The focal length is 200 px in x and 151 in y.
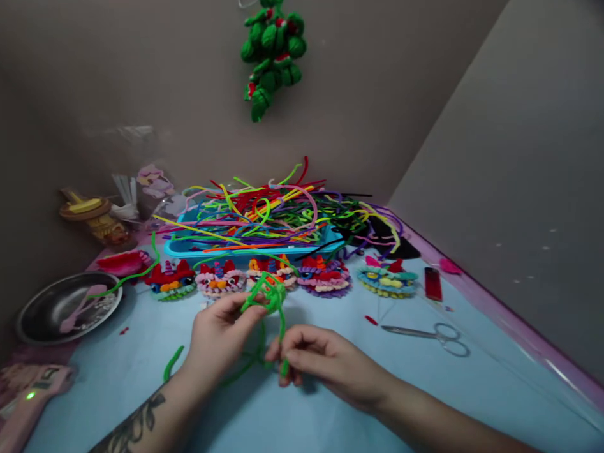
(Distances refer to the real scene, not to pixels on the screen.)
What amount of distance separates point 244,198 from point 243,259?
18.9 cm

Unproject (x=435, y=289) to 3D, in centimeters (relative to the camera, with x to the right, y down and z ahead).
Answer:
(22.5, 15.0, 43.5)

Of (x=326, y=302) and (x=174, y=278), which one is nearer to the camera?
(x=174, y=278)

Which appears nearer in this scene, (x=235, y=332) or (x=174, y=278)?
(x=235, y=332)

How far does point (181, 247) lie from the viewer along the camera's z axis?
376mm

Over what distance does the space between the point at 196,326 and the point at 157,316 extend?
6.72 inches

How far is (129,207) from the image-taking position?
416mm

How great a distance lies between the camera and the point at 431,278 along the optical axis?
0.456 m

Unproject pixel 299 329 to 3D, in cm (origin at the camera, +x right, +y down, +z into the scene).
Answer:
(-0.5, 15.6, 23.7)

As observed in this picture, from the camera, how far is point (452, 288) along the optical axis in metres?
0.446

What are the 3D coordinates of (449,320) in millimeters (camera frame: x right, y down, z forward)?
(220, 197, 390)

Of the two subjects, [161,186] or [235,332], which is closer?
[235,332]

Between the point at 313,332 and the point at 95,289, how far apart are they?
0.403m

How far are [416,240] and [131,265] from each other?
0.627m

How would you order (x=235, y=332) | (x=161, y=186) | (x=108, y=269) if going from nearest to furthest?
(x=235, y=332)
(x=108, y=269)
(x=161, y=186)

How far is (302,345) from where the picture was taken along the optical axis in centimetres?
24.8

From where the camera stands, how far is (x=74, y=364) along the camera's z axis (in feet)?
0.697

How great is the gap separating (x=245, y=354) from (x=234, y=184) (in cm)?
45.0

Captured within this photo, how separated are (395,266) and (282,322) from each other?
0.813ft

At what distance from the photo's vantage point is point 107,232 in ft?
1.142

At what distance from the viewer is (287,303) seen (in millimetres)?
358

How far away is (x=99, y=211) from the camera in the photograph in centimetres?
31.7

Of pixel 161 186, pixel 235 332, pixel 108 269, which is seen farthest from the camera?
pixel 161 186
